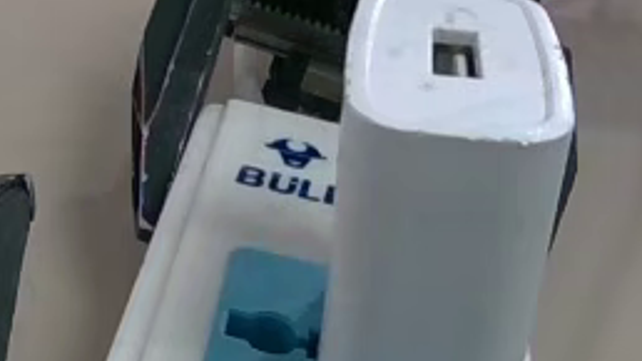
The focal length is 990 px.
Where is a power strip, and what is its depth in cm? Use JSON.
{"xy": [250, 205], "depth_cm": 15.8}
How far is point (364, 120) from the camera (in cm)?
9.8
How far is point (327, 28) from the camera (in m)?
0.224
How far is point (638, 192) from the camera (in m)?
0.249
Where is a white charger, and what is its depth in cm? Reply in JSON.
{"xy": [461, 100], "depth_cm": 10.2}
